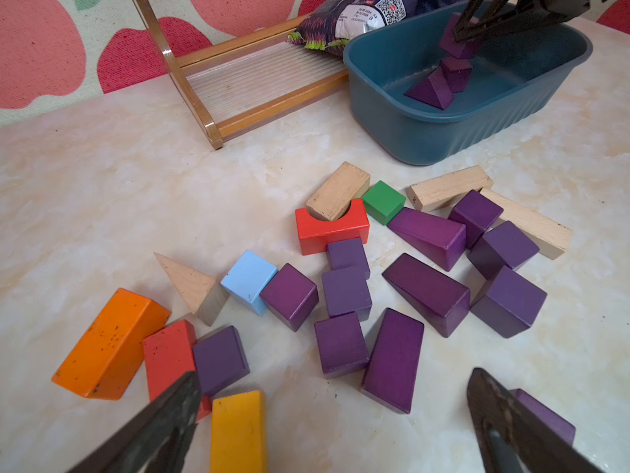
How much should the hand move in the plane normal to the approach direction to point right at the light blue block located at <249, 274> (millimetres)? 58 millimetres to the left, 24 millimetres down
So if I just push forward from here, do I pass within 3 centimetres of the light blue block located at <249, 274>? no
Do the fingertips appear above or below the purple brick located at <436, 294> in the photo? below
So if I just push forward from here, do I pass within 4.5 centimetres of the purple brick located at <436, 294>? no
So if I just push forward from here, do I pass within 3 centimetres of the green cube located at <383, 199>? no
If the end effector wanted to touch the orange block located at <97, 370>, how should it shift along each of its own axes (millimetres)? 141 millimetres to the left, 55 millimetres down, 45 millimetres forward
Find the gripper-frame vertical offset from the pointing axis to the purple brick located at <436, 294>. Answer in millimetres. 35 millimetres down
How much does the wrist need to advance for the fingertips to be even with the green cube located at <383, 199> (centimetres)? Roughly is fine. approx. 16 centimetres
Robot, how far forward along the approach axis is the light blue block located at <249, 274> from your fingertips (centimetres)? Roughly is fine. approx. 9 centimetres
